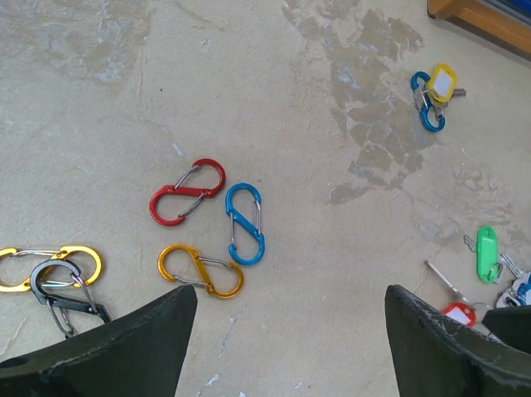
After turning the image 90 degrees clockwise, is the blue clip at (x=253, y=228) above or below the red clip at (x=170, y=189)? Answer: below
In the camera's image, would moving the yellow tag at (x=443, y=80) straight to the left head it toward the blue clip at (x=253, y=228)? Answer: yes
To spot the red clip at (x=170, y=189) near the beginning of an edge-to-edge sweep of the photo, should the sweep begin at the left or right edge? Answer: left
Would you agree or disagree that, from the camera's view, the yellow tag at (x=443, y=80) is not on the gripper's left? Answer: agree
